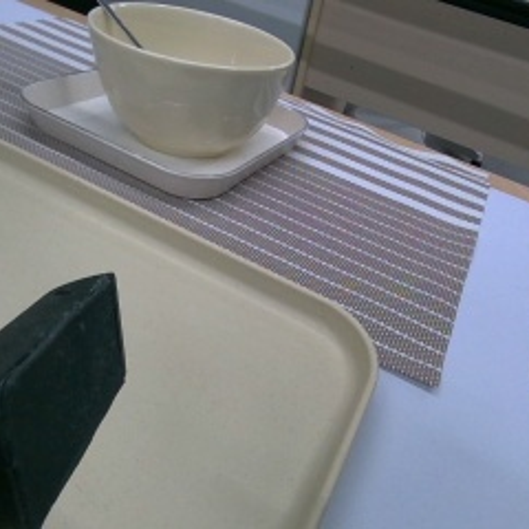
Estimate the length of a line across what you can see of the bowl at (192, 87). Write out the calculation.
Physical size: about 9.9 cm
Opposite edges: (95, 58), (272, 106)
Apparent size = sqrt((272 - 95)^2 + (106 - 58)^2) = 183 px
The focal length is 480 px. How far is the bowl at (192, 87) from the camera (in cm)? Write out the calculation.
Distance = focal length * physical size / apparent size = 480 * 9.9 / 183 = 26.0 cm
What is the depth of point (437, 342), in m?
0.217
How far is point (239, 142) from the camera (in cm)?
29.4
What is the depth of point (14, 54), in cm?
38.0
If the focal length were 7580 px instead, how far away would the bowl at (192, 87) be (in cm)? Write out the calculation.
Distance = focal length * physical size / apparent size = 7580 * 9.9 / 183 = 410.1 cm
